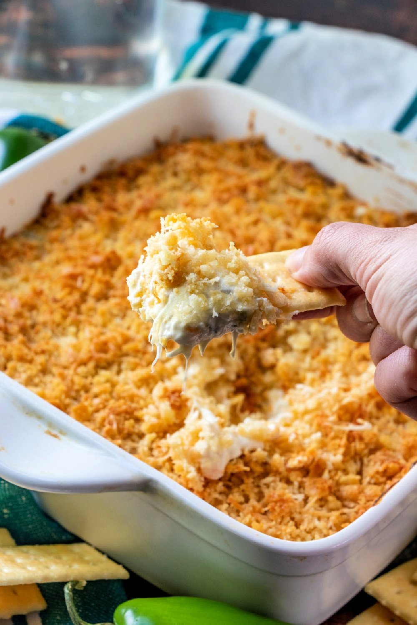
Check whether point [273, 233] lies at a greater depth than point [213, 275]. yes
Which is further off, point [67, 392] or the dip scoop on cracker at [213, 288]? point [67, 392]
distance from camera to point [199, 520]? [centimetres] ~39.4 cm
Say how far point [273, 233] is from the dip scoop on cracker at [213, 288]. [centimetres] ~16.0 cm
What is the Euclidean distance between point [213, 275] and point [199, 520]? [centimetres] ~9.0 cm
